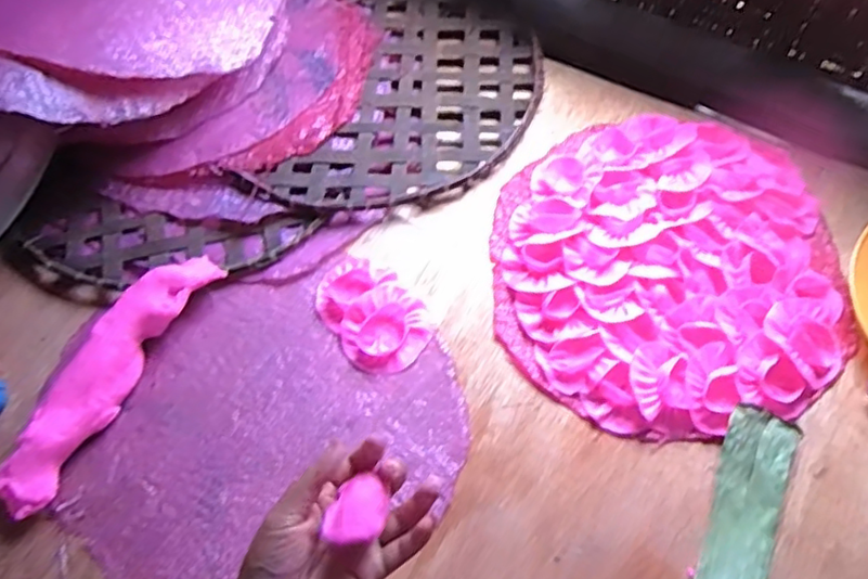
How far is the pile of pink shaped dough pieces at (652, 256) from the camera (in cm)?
63.6
